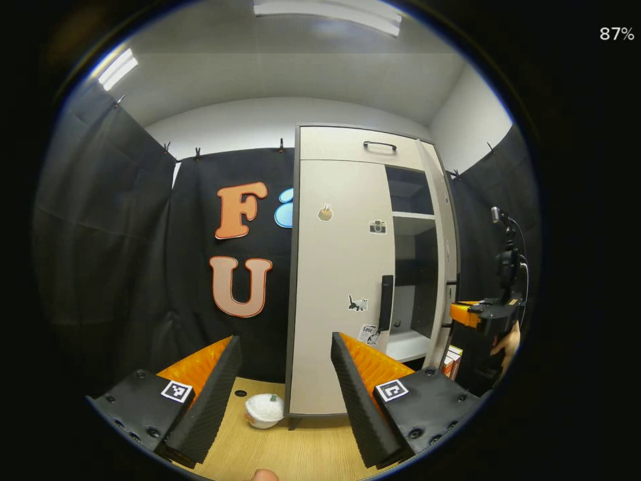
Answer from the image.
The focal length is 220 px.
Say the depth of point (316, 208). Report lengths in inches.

21.4 in

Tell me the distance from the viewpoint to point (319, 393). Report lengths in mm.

476 mm

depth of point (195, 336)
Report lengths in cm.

98.5 cm

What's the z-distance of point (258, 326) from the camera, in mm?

987 mm

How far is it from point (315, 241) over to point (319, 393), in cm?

51.2 cm

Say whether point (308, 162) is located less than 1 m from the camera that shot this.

Yes

